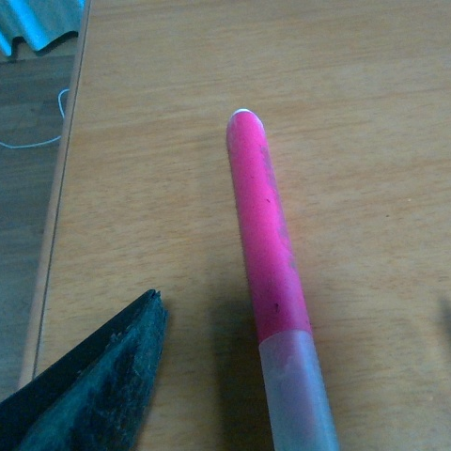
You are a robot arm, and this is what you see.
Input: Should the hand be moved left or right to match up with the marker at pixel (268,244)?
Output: Left, no doubt.
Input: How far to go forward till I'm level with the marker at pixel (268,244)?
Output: 2.3 cm forward.
